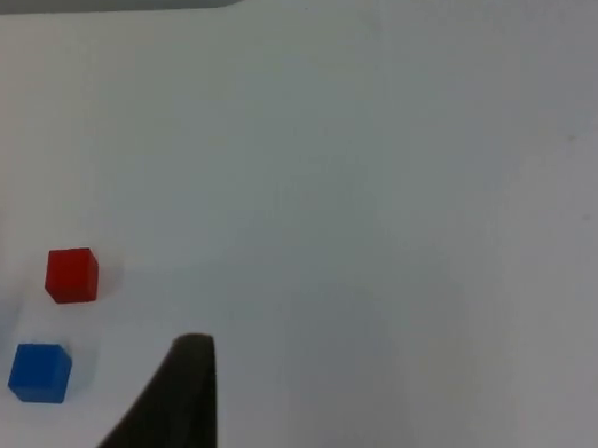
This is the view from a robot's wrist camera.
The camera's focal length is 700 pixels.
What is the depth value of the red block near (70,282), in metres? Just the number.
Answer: 0.487
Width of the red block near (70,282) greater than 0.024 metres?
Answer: yes
